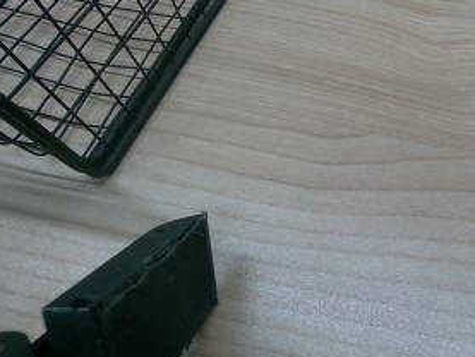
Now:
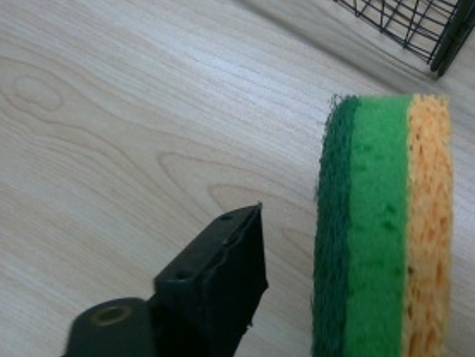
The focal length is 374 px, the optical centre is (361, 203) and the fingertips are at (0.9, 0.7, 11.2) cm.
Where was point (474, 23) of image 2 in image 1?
[154, 104]
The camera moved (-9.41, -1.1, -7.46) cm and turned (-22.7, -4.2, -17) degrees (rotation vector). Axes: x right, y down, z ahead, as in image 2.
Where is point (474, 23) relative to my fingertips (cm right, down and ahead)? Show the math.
Same point in image 1: (154, 104)
Lens distortion: small
Without the rotation = (154, 104) rotated by (22.7, 4.2, 17) degrees = (212, -145)
Disparity in x = 212 - 474 = -262 px
Pixels from centre = 212 - 361 = -149 px
Depth = (focal length * move right - pixels from centre * move ahead) / disparity = (374 * (-9.41) - (-149) * (-7.46)) / (-262) = (-3519.34 - 1111.54) / (-262) = -4630.88 / (-262) = 17.7 cm
Right of the camera = (x - centre x) * depth / focal length = (474 - 361) * 17.7 / 374 = 5.3 cm
Down from the camera = (y - centre y) * depth / focal length = (23 - 203) * 17.7 / 374 = -8.5 cm
From the fingertips = (right, down, depth) - fingertips = (5.3, -8.5, 17.7) - (0.9, 0.7, 11.2) = (4.4, -9.2, 6.5) cm
Would closing now pinch that exact spot? no
